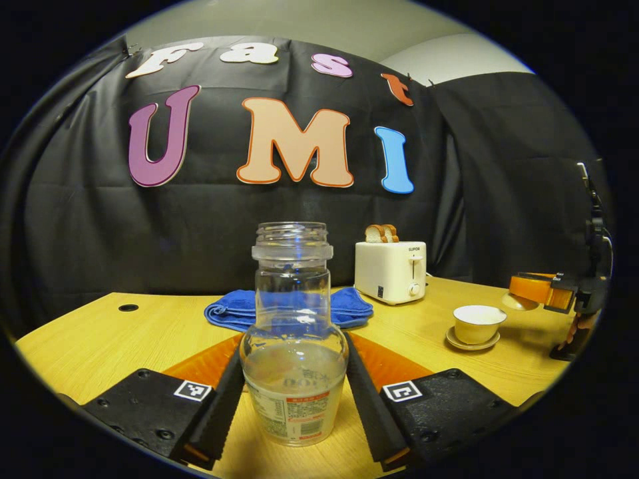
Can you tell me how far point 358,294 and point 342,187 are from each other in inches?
13.29

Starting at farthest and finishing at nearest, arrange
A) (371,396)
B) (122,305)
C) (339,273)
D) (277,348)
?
(339,273)
(122,305)
(277,348)
(371,396)

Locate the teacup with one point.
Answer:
(479, 322)

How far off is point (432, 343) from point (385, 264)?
235 millimetres

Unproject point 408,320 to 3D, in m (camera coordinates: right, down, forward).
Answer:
(0.178, 0.178, 0.364)

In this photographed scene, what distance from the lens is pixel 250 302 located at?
1.333ft

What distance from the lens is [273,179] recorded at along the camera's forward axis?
0.52 meters

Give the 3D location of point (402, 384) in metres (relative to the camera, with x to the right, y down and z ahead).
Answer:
(0.039, 0.071, 0.068)

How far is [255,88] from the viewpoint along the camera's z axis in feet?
1.58

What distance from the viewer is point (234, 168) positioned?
488 mm

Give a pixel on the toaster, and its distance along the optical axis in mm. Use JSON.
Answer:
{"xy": [391, 271], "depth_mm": 447}

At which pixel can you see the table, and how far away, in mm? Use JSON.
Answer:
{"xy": [138, 332], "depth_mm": 241}

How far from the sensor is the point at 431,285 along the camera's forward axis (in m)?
0.61

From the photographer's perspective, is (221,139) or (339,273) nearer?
(221,139)

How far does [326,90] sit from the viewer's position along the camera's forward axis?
0.57 m

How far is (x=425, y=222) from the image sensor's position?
76.7 cm

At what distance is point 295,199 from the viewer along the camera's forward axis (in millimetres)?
553

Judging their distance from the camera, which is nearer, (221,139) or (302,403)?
(302,403)

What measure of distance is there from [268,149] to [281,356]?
0.55m

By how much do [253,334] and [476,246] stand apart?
106.9 cm
